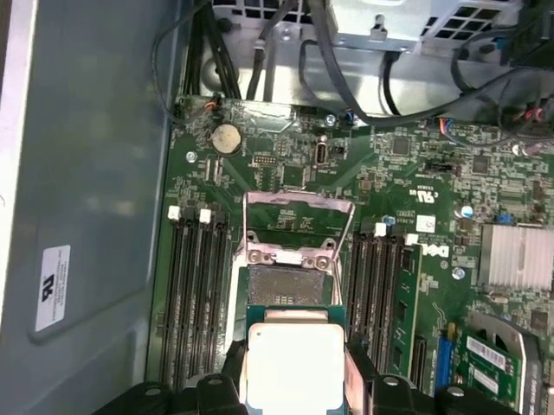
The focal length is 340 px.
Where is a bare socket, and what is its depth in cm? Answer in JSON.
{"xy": [281, 282], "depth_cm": 23.6}
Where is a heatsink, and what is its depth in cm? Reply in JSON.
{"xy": [514, 255], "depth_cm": 23.2}
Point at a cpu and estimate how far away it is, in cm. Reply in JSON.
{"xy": [295, 363], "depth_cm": 14.9}
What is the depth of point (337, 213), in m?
0.242
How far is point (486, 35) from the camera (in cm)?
23.4
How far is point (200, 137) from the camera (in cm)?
24.3
